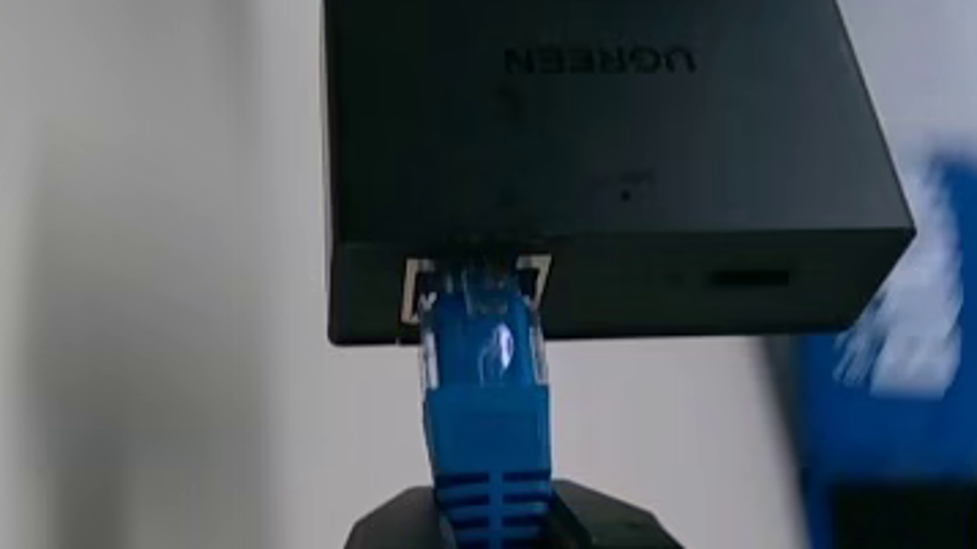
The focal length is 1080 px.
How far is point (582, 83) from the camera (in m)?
0.10
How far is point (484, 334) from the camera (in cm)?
9.6
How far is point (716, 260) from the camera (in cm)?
10.2
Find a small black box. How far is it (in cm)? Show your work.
Location: (629, 107)
Edge pixels: (328, 133), (877, 125)
Apparent size = √((877 - 328)² + (133 - 125)²) = 549 px
Actual size ≈ 5.4 cm
Distance = focal length × actual size / apparent size = 1080 × 5.4 / 549 = 10.6 cm
